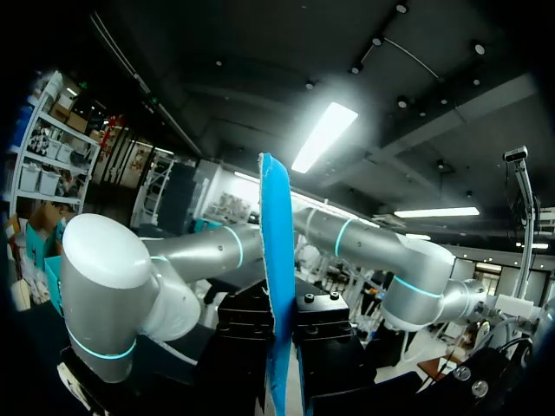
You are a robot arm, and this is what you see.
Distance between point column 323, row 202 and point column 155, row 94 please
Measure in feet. 13.7
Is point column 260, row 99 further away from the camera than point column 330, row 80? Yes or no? Yes.
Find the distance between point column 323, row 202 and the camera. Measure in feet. 14.0
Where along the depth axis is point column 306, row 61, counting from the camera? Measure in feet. 4.9
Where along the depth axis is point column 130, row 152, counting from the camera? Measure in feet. 8.4
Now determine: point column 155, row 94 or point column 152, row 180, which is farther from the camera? point column 152, row 180
